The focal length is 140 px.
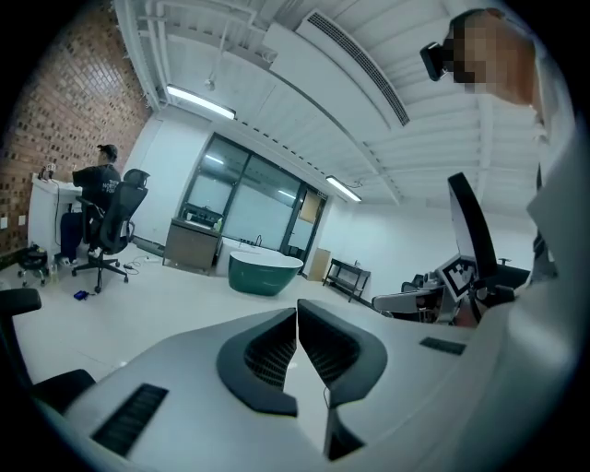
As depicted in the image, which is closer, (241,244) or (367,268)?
(241,244)

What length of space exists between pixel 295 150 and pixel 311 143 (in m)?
0.552

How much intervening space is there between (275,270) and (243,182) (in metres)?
2.153

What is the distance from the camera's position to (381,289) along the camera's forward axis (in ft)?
9.494

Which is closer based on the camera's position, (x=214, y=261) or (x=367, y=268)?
(x=214, y=261)

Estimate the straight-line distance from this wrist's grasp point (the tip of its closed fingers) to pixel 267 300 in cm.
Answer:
222.0

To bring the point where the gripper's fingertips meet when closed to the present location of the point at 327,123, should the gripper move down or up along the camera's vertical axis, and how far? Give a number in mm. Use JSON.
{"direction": "up", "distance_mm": 1545}

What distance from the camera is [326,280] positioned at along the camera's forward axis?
3.888 meters

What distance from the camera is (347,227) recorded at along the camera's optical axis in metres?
4.181

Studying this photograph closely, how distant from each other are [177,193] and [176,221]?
792 mm

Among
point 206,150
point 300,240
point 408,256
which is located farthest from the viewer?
point 300,240

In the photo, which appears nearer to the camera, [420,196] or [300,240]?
[420,196]

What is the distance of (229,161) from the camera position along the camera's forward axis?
8.908 feet

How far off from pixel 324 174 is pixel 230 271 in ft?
10.511

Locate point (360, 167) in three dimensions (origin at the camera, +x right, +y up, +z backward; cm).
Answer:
(133.9, 138.1, -260.2)

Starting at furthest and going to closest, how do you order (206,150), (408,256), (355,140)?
1. (408,256)
2. (206,150)
3. (355,140)

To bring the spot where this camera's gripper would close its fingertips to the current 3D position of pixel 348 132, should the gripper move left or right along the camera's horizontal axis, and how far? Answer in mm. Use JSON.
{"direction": "right", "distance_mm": 737}

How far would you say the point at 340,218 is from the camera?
14.012 ft

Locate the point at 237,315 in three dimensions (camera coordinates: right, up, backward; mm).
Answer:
(-685, -954, -1403)

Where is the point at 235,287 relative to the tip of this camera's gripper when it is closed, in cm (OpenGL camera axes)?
(-94.5, -77.4, -185.0)

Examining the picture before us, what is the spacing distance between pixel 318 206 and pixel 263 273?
2844 millimetres

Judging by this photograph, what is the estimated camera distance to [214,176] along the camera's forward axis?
259.6 centimetres

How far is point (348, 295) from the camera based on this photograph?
341.9cm

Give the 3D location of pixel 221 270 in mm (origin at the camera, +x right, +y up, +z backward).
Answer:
(-1318, -656, -2238)

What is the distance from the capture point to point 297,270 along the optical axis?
2307 mm

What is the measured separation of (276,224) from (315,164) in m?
1.804

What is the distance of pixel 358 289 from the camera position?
10.350ft
